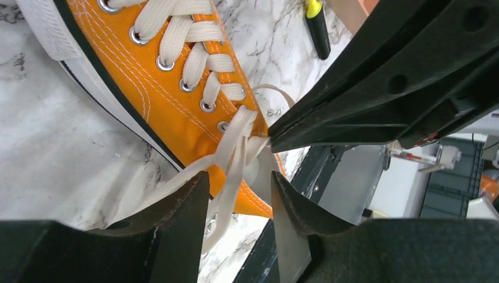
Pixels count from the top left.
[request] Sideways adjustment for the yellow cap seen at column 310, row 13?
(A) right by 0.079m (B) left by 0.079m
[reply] (A)
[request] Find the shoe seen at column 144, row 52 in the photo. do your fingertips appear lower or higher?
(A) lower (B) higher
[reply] (A)
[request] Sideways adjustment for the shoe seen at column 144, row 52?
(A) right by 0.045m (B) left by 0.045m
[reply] (B)
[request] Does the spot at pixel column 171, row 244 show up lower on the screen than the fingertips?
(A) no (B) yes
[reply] (B)
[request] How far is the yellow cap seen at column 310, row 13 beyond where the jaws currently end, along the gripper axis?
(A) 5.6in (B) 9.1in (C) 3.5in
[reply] (B)
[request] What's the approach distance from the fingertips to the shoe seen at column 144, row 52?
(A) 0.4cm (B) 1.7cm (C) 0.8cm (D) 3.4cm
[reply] (D)
